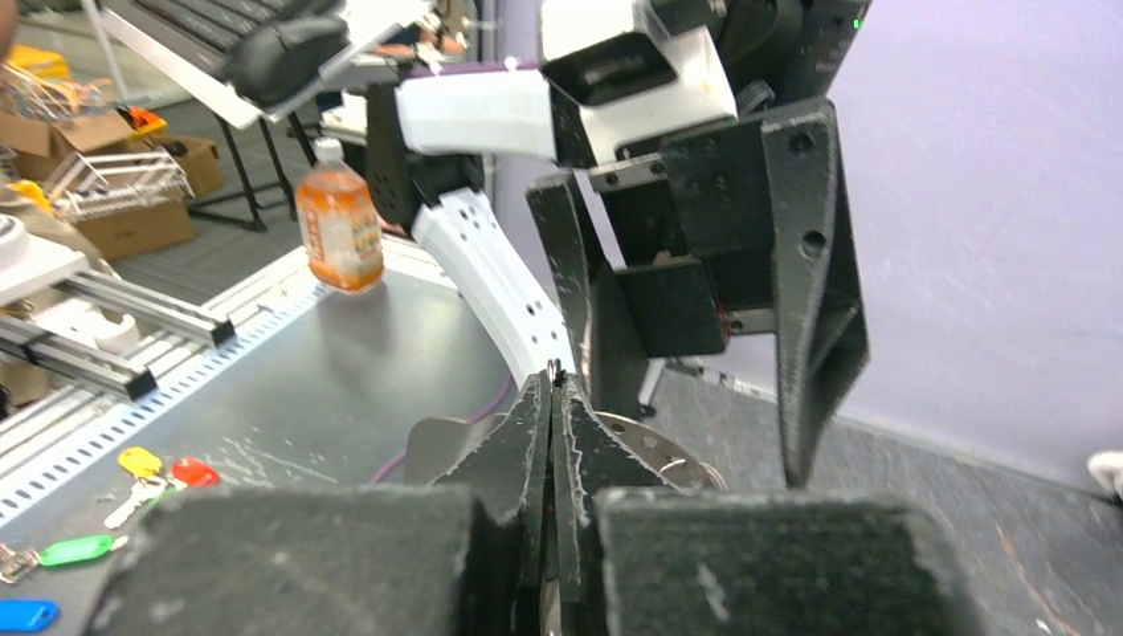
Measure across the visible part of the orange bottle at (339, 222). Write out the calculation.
Real size ≈ 20.5 cm
Edges: (324, 137), (352, 293)
Apparent size = √((352 - 324)² + (293 - 137)²) = 158 px
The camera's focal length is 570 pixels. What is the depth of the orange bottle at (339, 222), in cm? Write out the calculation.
Depth = focal length · real size / apparent size = 570 · 20.5 / 158 = 74.0 cm
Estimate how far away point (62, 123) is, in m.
2.20
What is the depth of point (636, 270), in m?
0.25
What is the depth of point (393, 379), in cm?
67.1
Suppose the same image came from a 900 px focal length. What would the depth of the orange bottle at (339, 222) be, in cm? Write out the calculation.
Depth = focal length · real size / apparent size = 900 · 20.5 / 158 = 116.8 cm
